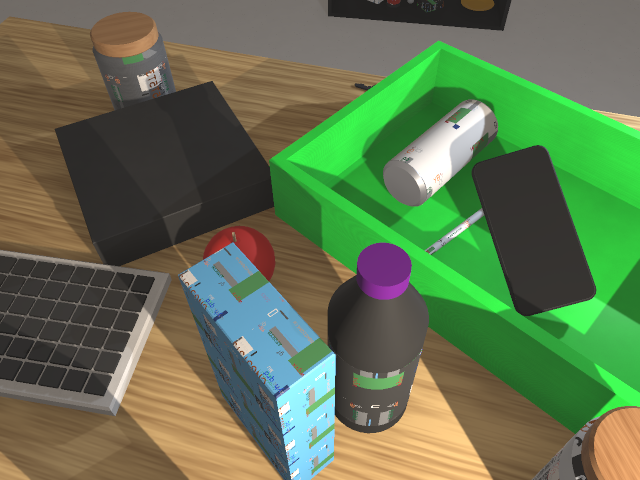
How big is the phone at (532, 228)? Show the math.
Actual size ≈ 14.0 cm
Edge pixels: (508, 153), (558, 307)
Size in the image = √((558 - 508)² + (307 - 153)²) = 162 px
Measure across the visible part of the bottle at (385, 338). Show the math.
Actual size ≈ 6.0 cm
Edge pixels: (327, 338), (424, 338)
Size in the image = 424 - 327 = 97 px
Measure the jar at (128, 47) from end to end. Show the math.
Actual size ≈ 9.6 cm
Edge pixels: (118, 13), (144, 100)
Size in the image = √((144 - 118)² + (100 - 13)²) = 91 px
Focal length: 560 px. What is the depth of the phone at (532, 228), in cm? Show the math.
Distance = focal length · actual size / size in the image = 560 · 14.0 / 162 = 48.4 cm
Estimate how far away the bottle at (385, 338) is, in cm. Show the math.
Distance = focal length · actual size / size in the image = 560 · 6.0 / 97 = 34.6 cm
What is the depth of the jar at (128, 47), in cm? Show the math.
Distance = focal length · actual size / size in the image = 560 · 9.6 / 91 = 59.1 cm
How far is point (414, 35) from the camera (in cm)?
230.8
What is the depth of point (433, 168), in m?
0.531
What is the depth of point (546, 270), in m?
0.477
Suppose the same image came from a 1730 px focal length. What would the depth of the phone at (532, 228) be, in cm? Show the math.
Distance = focal length · actual size / size in the image = 1730 · 14.0 / 162 = 149.5 cm
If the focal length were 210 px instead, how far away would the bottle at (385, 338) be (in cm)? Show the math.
Distance = focal length · actual size / size in the image = 210 · 6.0 / 97 = 13.0 cm
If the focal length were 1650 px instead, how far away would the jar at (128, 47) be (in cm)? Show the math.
Distance = focal length · actual size / size in the image = 1650 · 9.6 / 91 = 174.1 cm
